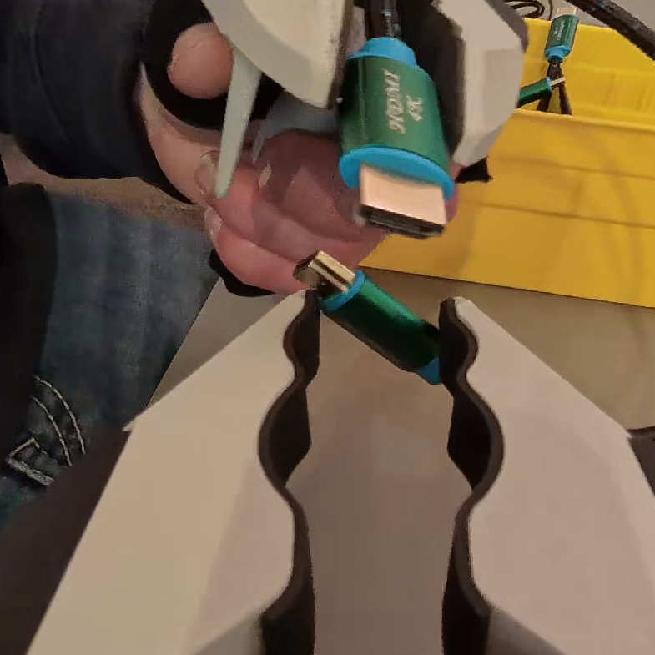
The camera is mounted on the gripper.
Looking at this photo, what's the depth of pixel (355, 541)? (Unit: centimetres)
23.5cm
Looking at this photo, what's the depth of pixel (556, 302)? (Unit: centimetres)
36.9cm
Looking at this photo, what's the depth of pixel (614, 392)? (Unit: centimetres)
30.8cm
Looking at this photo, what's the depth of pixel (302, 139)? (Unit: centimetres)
20.0cm
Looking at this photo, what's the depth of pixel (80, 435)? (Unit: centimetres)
29.8cm
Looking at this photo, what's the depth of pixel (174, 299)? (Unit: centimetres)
37.7cm
